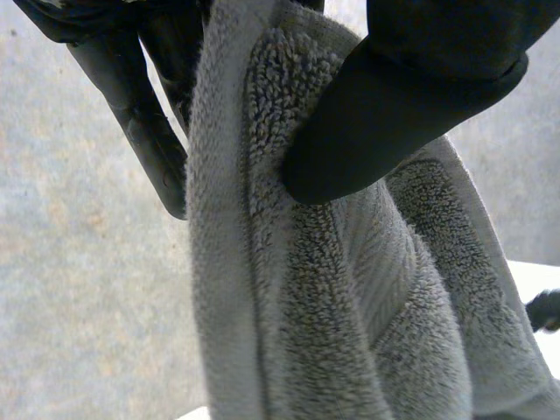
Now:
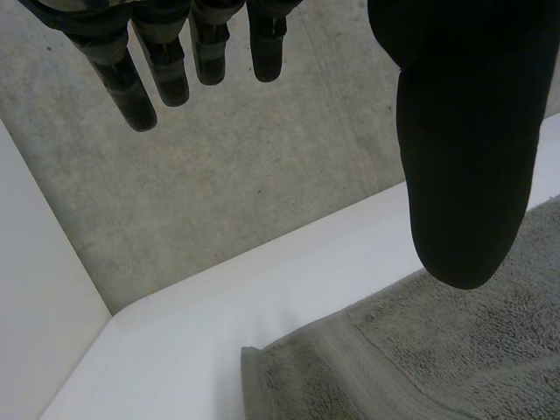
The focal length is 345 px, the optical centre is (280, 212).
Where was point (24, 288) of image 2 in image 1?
out of view
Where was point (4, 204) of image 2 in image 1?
out of view
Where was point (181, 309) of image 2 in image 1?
out of view
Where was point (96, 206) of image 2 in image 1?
out of view
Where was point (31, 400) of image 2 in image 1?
out of view
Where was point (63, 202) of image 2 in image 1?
out of view
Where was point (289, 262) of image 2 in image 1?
out of view
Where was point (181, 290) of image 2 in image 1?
out of view
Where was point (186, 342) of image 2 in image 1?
out of view
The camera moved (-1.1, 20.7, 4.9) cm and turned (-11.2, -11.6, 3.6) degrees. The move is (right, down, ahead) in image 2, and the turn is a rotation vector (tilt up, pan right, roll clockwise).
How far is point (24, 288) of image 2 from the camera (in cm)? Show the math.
Same point in image 1: out of view, so can't triangulate
Depth by eye ≈ 46.9 cm
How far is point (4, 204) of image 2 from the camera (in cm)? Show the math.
Same point in image 1: out of view, so can't triangulate
Depth by eye ≈ 50.6 cm
